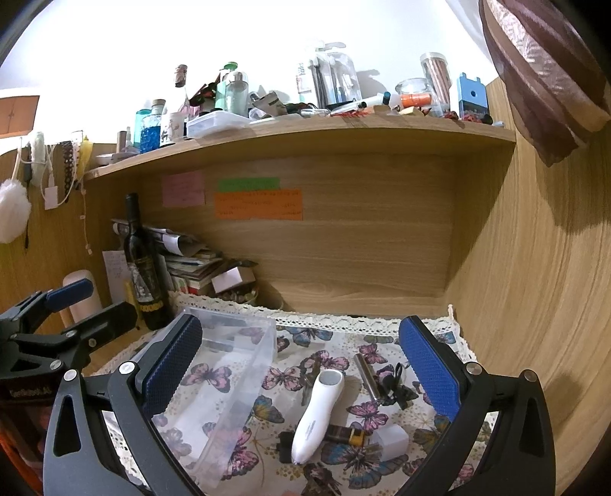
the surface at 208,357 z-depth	0.352 m
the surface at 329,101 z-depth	0.365 m
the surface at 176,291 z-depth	0.464 m
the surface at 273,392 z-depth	0.290 m
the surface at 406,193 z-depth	0.414 m
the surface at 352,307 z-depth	0.506 m
